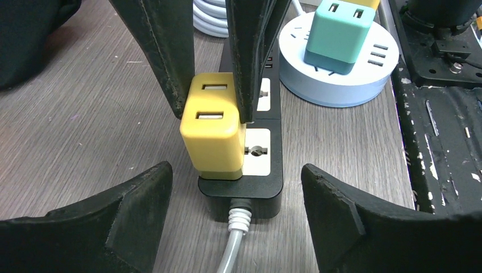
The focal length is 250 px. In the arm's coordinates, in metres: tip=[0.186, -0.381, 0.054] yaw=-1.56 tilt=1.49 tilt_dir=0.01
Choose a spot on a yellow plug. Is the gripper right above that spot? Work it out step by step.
Yellow plug: at (213, 130)
Where the gripper would land: (236, 167)
Offset right in the picture ≈ -0.006 m
Offset up in the picture ≈ -0.009 m, after correcting for the viewing angle (in raw pixels, the point is above the landing spot)
Picture right, in the arm's axes = (cos(yaw), sin(yaw)) = (cos(-1.56), sin(-1.56)) = (0.011, -1.000)
Picture up, in the arm's axes = (-sin(yaw), cos(yaw)) = (1.000, 0.011)
Move = offset right × picture right + offset up × picture up = -0.006 × (0.011, -1.000) + (-0.009) × (1.000, 0.011) = (-0.009, 0.006) m
Target = tip + move = (0.186, -0.381) + (-0.009, 0.006) = (0.177, -0.375) m
Distance to move = √((-0.009)² + 0.006²) = 0.011 m
Lined up (within 0.02 m)? 0.011 < 0.02, so yes
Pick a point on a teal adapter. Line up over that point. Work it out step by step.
Teal adapter: at (344, 18)
Where the gripper would land: (236, 167)
Offset right in the picture ≈ 0.078 m
Offset up in the picture ≈ 0.094 m
Picture right, in the arm's axes = (cos(yaw), sin(yaw)) = (cos(-1.56), sin(-1.56)) = (0.011, -1.000)
Picture up, in the arm's axes = (-sin(yaw), cos(yaw)) = (1.000, 0.011)
Move = offset right × picture right + offset up × picture up = 0.078 × (0.011, -1.000) + 0.094 × (1.000, 0.011) = (0.095, -0.077) m
Target = tip + move = (0.186, -0.381) + (0.095, -0.077) = (0.281, -0.458) m
Distance to move = √(0.095² + (-0.077)²) = 0.122 m
Lined up already (within 0.02 m)? 0.122 ≥ 0.02, so no
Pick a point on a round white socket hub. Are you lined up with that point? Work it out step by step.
Round white socket hub: at (330, 89)
Where the gripper would land: (236, 167)
Offset right in the picture ≈ 0.077 m
Offset up in the picture ≈ 0.078 m
Picture right, in the arm's axes = (cos(yaw), sin(yaw)) = (cos(-1.56), sin(-1.56)) = (0.011, -1.000)
Picture up, in the arm's axes = (-sin(yaw), cos(yaw)) = (1.000, 0.011)
Move = offset right × picture right + offset up × picture up = 0.077 × (0.011, -1.000) + 0.078 × (1.000, 0.011) = (0.079, -0.076) m
Target = tip + move = (0.186, -0.381) + (0.079, -0.076) = (0.265, -0.457) m
Distance to move = √(0.079² + (-0.076)²) = 0.110 m
Lined up (within 0.02 m)? 0.110 ≥ 0.02, so no
